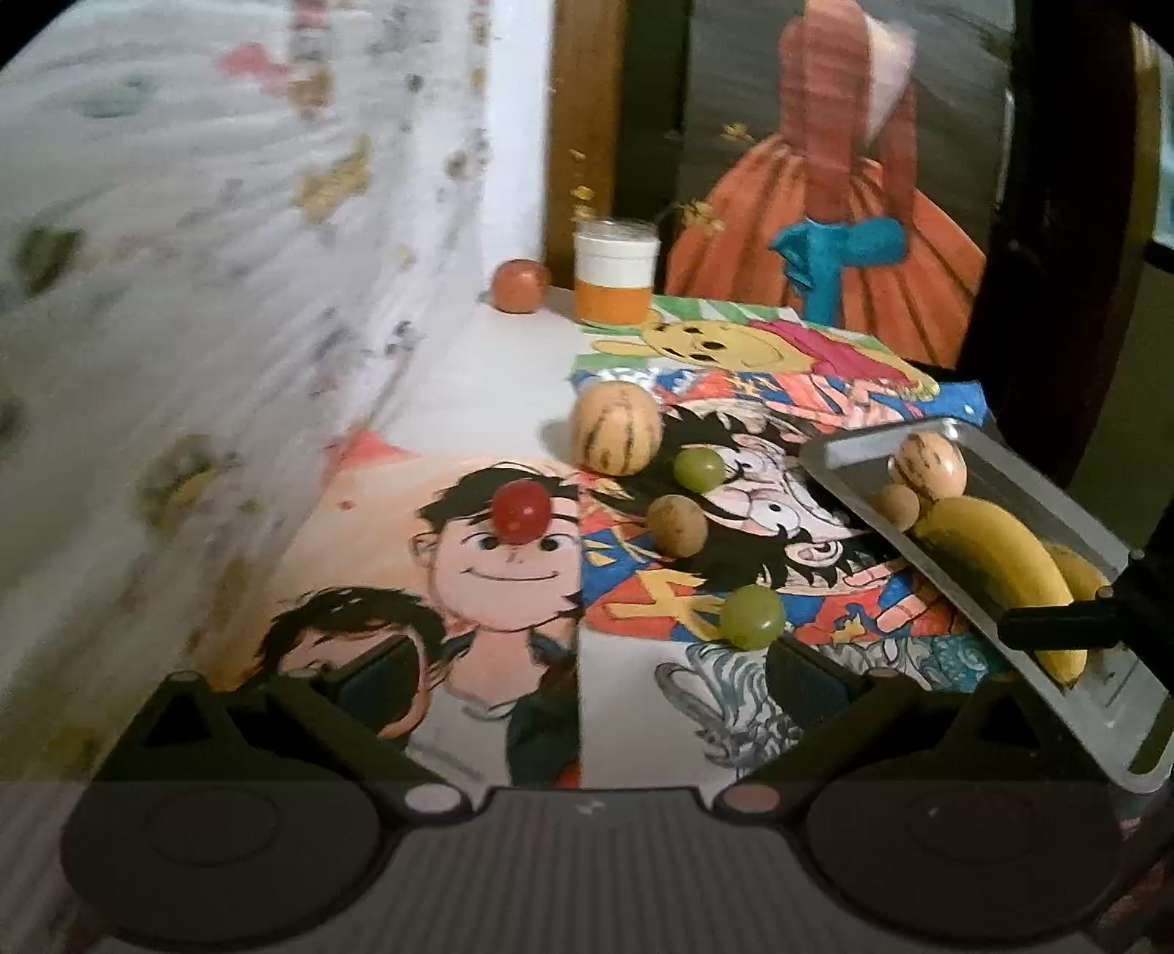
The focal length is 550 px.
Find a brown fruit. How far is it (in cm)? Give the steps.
Location: (677, 524)
Edge pixels: (662, 496), (693, 555)
Apparent size = √((693 − 662)² + (555 − 496)²) = 67 px
Physical size ≈ 3.0 cm
Depth = focal length × physical size ÷ apparent size = 550 × 3.0 ÷ 67 = 24.6 cm
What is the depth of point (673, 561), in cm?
25.0
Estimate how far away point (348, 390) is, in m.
0.24
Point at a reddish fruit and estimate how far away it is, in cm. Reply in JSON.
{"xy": [519, 285], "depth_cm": 53.5}
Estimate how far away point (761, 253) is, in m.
0.78
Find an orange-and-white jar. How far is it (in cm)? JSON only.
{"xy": [615, 271], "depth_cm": 49.9}
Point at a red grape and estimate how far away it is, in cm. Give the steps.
Location: (519, 511)
Edge pixels: (520, 480), (520, 545)
Apparent size = 545 − 480 = 65 px
Physical size ≈ 3.0 cm
Depth = focal length × physical size ÷ apparent size = 550 × 3.0 ÷ 65 = 25.4 cm
